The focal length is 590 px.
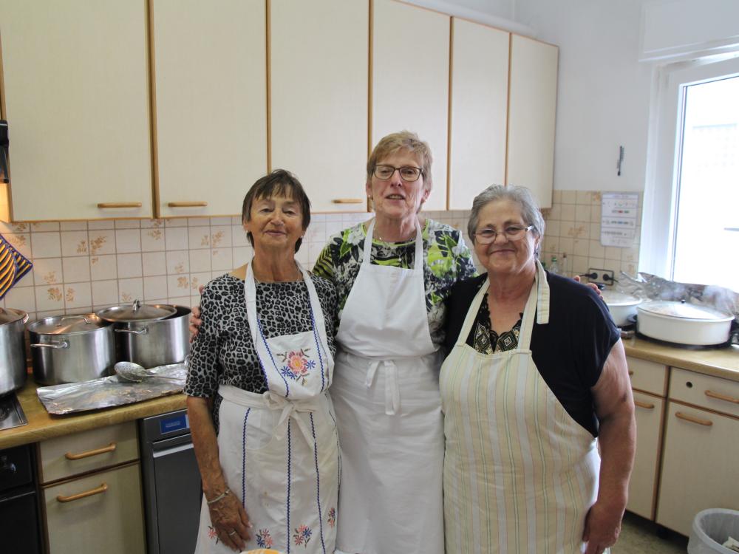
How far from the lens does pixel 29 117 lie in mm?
1654

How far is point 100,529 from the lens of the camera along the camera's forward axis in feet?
5.79

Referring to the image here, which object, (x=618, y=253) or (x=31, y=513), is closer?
(x=31, y=513)

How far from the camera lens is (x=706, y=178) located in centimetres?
267

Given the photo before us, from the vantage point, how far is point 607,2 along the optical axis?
285 centimetres

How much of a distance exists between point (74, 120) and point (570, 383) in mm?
1535

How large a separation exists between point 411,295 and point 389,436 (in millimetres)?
353

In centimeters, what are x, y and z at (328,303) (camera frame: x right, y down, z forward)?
(-10, 7, 150)

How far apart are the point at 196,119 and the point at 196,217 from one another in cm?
33

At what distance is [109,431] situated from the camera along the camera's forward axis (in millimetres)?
1734

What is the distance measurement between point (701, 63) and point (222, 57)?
208 centimetres

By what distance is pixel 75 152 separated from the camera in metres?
1.73

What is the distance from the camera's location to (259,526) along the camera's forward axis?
54.0 inches

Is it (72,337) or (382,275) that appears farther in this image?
(72,337)

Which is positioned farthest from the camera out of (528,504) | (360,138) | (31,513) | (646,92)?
(646,92)

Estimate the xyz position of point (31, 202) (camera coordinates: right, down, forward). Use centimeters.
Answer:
(-97, -21, 169)

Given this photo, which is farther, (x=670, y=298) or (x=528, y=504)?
(x=670, y=298)

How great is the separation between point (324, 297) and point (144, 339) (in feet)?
2.71

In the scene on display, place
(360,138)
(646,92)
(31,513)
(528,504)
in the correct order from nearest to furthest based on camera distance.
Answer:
1. (528,504)
2. (31,513)
3. (360,138)
4. (646,92)

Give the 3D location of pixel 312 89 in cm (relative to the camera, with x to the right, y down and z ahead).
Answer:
(-21, -69, 217)

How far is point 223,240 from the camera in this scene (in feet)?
7.89

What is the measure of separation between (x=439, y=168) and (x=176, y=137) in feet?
3.80

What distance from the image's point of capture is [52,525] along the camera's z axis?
168cm
